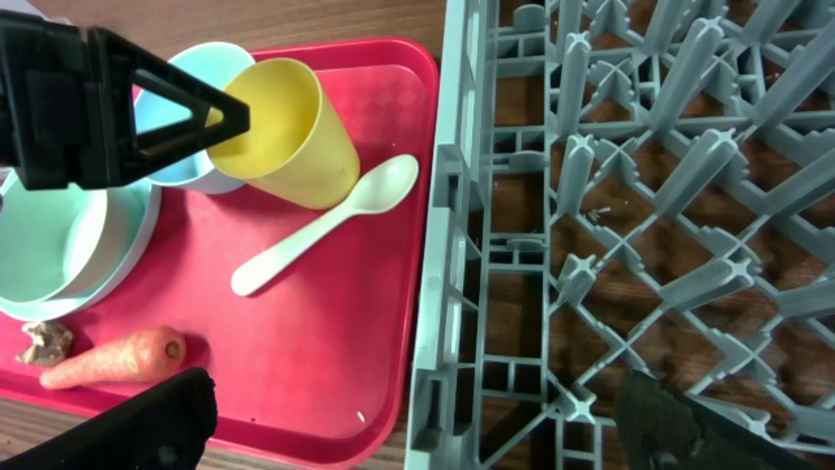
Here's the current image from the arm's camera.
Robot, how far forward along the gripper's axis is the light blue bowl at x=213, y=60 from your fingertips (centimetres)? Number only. 28.3
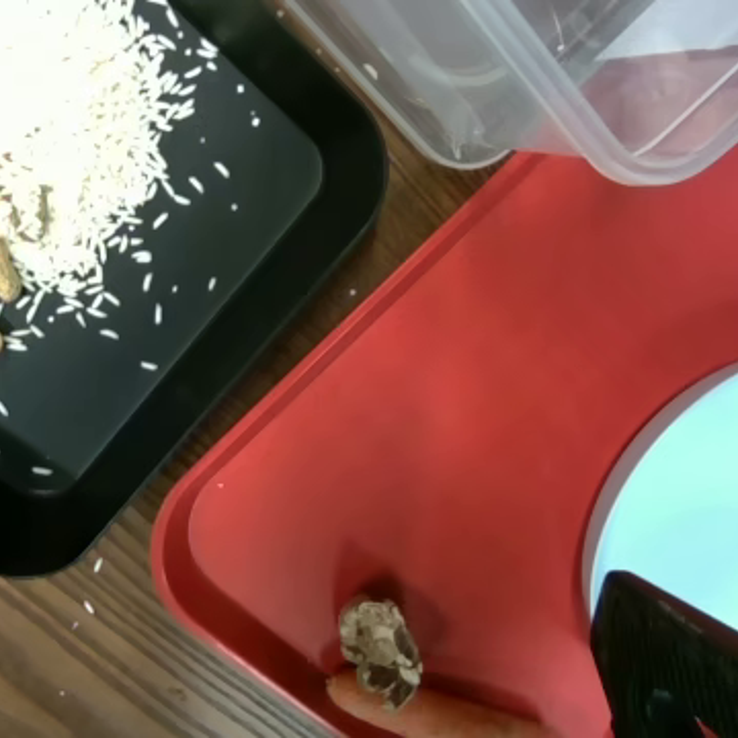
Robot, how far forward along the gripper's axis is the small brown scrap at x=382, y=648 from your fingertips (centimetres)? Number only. 12.3
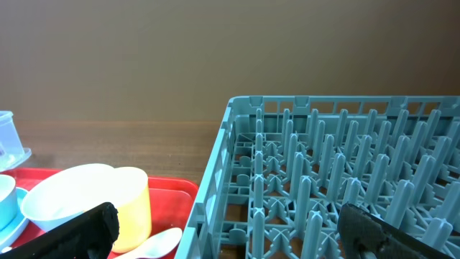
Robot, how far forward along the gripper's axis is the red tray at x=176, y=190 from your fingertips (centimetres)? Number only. 23.8
